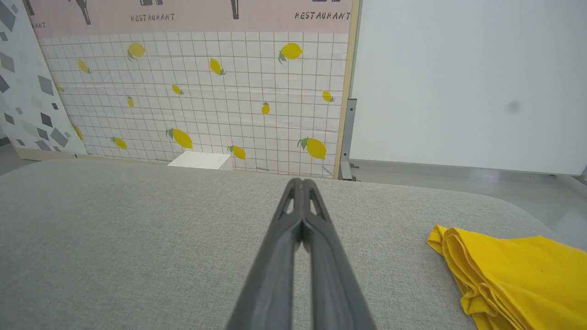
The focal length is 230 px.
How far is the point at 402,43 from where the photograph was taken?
2.815 feet

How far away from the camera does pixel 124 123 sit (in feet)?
3.338

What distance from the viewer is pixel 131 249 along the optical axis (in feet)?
0.885

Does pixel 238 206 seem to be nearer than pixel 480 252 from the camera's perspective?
No

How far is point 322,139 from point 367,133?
0.274 m

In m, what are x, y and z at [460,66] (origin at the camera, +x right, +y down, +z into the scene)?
(0.649, -0.386, 0.864)

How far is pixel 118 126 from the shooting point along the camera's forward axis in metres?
1.031

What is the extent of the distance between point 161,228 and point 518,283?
40.4 centimetres

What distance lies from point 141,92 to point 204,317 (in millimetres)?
1008

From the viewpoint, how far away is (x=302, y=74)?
0.800 m

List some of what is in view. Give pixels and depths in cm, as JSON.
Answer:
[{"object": "garment", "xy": [517, 275], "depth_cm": 21.4}]

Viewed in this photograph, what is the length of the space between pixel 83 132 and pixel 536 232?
1.617 m

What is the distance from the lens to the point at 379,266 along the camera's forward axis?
0.258m

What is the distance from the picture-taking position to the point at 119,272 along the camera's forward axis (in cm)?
24.3

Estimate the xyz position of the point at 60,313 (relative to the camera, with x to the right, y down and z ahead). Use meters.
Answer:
(-0.225, 0.143, 0.202)

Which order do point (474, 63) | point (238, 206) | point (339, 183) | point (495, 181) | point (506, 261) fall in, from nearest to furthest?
point (506, 261) → point (238, 206) → point (339, 183) → point (474, 63) → point (495, 181)

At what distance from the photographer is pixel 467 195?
0.410m
